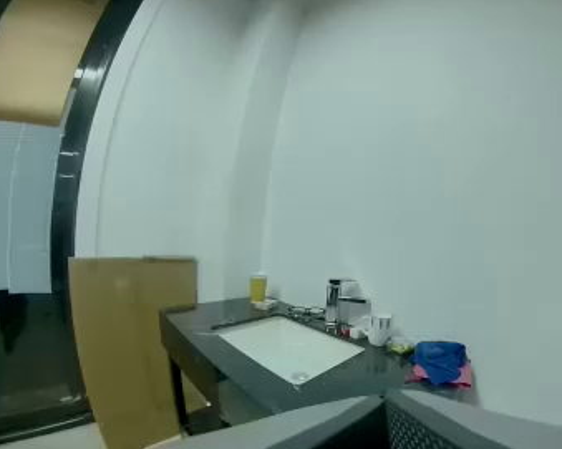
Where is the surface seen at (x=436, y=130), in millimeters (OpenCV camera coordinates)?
(473, -333, 699)

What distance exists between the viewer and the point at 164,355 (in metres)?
1.248

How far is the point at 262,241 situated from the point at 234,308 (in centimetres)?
39.9

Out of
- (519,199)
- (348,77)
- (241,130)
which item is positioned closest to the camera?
(519,199)

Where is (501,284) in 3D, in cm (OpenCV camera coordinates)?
(58.4, 14.6, 48.3)

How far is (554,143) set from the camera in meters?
0.416

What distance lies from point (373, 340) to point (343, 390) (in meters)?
0.259

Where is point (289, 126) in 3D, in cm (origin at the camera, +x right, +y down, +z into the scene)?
(2.3, -47.9, 126.3)

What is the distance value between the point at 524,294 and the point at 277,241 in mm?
1029

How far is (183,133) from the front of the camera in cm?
137.7

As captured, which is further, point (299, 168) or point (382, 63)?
point (299, 168)

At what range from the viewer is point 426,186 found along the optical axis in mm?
703

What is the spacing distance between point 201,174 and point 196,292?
621mm

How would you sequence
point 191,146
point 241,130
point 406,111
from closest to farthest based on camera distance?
1. point 406,111
2. point 241,130
3. point 191,146

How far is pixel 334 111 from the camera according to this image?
3.464 feet

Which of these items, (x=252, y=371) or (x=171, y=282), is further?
(x=171, y=282)

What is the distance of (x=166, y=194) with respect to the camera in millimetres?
1346

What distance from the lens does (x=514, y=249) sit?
1.545 feet

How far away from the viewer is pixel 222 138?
1.330 metres

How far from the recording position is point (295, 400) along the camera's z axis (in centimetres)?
41.0

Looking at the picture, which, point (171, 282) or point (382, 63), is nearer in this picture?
point (382, 63)

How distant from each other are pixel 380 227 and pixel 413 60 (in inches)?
26.00

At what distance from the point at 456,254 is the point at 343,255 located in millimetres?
422
